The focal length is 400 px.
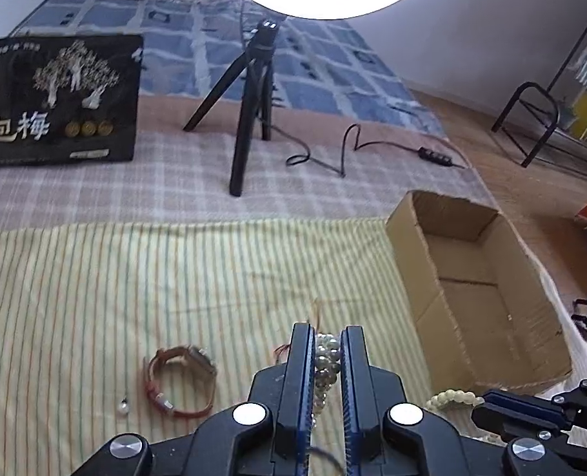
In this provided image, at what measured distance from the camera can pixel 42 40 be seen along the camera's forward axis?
0.314 metres

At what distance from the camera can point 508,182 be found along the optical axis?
5.029 feet

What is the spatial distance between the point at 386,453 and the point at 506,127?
7.833ft

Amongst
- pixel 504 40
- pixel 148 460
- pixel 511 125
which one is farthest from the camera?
pixel 511 125

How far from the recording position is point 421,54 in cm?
175.8

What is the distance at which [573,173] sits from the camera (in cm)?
203.6

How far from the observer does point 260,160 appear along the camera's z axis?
52.0cm

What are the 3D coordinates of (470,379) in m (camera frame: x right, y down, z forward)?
(0.150, 0.122, 0.303)

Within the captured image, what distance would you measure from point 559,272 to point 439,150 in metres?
0.865

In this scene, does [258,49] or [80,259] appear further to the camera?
[258,49]

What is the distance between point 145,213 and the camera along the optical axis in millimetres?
395

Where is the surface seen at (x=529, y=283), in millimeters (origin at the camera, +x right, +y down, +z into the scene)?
(296, 58, 436)

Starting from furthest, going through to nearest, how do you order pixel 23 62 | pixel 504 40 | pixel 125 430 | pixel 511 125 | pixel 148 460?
1. pixel 511 125
2. pixel 504 40
3. pixel 23 62
4. pixel 125 430
5. pixel 148 460

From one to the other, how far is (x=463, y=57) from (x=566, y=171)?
0.966 m

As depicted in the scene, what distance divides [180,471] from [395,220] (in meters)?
0.430

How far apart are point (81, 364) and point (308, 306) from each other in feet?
0.709

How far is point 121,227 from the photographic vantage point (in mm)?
369

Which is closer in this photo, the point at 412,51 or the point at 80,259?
the point at 80,259

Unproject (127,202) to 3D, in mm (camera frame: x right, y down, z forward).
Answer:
(-177, -37, 396)

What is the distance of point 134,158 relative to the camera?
0.448 m

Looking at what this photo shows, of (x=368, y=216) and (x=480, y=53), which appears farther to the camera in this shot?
(x=480, y=53)

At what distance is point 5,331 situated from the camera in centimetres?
25.9

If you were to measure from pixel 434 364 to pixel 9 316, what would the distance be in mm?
391
